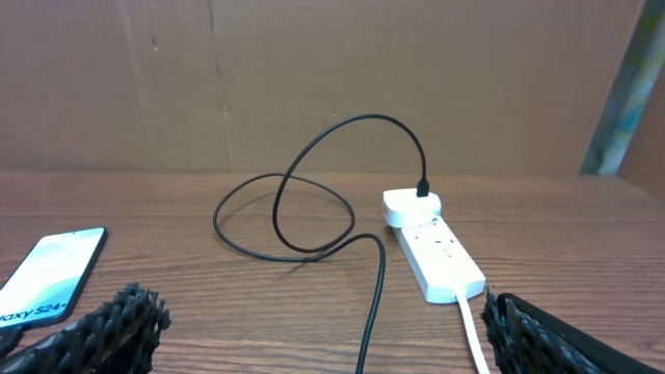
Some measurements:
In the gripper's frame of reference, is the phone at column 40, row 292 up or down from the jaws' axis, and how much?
Down: 0.167 m.
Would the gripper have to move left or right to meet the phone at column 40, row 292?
Left.
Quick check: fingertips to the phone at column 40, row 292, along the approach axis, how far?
About 0.188 m.
